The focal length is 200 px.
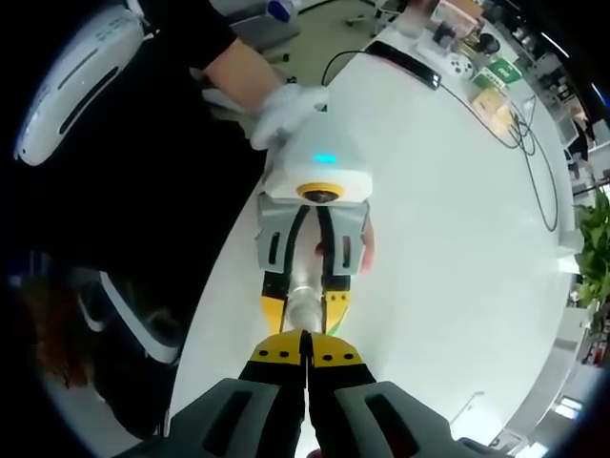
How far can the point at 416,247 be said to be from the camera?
24.5 cm

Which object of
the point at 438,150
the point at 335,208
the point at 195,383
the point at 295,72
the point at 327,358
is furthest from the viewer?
the point at 295,72

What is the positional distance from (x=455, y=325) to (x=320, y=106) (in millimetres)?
342

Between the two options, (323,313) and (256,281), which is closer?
(323,313)

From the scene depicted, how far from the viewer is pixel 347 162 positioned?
0.325 feet

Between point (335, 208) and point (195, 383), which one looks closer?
point (335, 208)

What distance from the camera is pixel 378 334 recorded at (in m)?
0.233

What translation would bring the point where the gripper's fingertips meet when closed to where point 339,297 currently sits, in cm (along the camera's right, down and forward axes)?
(1.1, -0.2, 4.0)

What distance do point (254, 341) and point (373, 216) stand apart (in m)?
0.218

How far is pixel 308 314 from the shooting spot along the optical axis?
0.161 m

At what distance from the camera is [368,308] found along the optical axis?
23.5cm

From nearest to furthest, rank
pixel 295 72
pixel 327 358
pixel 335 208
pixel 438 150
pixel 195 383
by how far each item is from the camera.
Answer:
pixel 327 358 → pixel 335 208 → pixel 195 383 → pixel 438 150 → pixel 295 72

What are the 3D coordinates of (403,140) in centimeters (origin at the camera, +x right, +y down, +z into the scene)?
(13.4, -14.2, 25.6)

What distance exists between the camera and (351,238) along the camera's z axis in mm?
169

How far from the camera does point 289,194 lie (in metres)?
0.120

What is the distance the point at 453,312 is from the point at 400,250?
14.4cm

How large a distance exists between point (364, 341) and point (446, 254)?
0.553ft

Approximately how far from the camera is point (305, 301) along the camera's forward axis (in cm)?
17.2

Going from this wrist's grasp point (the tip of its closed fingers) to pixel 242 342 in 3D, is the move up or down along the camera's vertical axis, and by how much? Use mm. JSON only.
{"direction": "down", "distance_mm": 80}

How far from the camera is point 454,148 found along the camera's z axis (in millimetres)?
263

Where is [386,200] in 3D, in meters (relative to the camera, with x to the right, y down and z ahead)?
(0.094, -0.045, 0.247)

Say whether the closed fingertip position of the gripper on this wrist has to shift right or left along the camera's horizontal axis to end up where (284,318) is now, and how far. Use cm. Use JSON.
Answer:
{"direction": "left", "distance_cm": 3.8}

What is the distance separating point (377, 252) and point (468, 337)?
0.245 m

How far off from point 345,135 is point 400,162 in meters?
0.191

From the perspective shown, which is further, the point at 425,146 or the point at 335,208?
the point at 425,146

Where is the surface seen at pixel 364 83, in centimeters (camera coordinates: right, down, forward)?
(8.6, -25.6, 26.1)

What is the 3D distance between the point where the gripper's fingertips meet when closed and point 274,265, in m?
0.065
